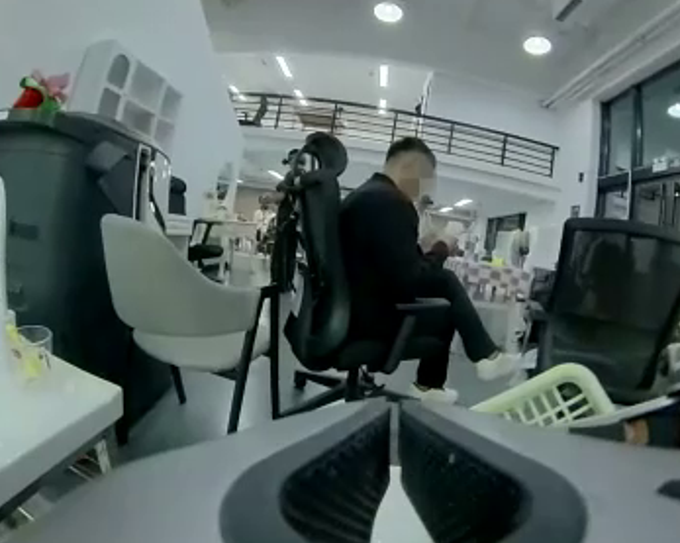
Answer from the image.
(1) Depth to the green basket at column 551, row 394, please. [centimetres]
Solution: around 16.4 centimetres
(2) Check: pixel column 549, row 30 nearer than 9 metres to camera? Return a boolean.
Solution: true
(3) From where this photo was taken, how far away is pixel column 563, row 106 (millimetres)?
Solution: around 4855 millimetres
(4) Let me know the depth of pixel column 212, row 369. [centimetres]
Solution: around 78.4 centimetres
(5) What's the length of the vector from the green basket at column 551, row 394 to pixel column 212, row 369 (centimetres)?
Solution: around 81.3 centimetres
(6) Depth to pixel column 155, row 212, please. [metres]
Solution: around 1.097 metres
